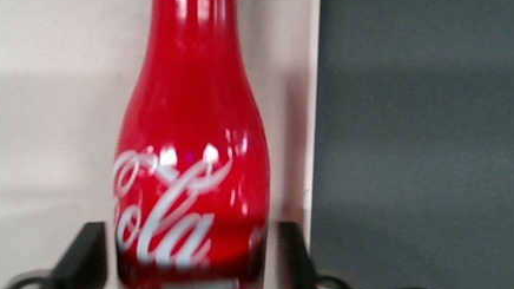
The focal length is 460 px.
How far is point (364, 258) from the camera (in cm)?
18.9
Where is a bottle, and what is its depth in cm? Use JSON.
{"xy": [191, 162], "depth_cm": 12.3}
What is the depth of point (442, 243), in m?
0.189
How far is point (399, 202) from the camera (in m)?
0.187
